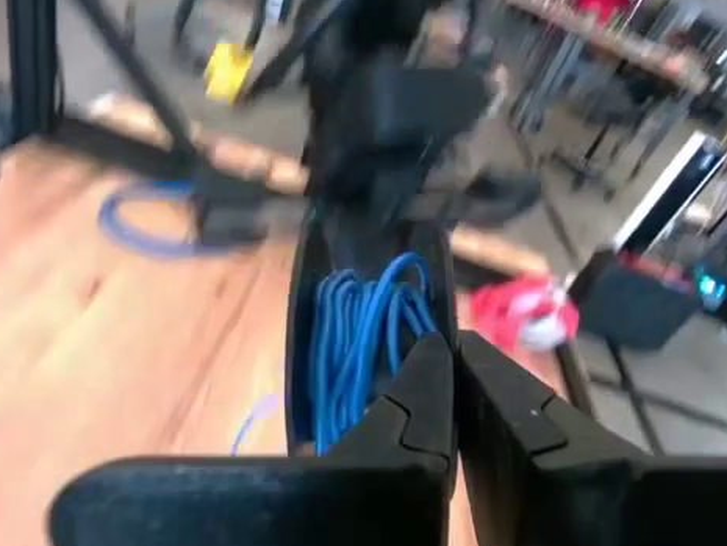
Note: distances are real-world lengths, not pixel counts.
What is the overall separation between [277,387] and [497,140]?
3784mm

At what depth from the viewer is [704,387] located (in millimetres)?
2223

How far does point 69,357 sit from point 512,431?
18.12 inches

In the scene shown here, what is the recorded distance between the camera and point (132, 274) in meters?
0.532

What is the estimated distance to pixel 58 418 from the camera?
395mm

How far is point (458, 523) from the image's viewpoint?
0.430 metres

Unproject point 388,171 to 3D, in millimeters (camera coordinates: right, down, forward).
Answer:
(13, -50, 244)

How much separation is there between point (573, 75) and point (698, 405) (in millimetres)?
3175

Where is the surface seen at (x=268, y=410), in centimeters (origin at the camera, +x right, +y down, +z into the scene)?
(-8.5, 12.3, 45.9)

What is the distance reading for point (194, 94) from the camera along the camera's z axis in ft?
8.962

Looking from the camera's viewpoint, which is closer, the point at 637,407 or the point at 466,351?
the point at 466,351

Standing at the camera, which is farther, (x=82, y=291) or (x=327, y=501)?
(x=82, y=291)

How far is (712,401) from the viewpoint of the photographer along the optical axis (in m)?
2.147

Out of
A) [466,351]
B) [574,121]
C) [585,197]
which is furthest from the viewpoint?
[574,121]

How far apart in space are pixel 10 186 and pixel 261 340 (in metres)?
0.331

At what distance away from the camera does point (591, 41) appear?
4003 millimetres

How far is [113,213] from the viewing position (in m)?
0.598
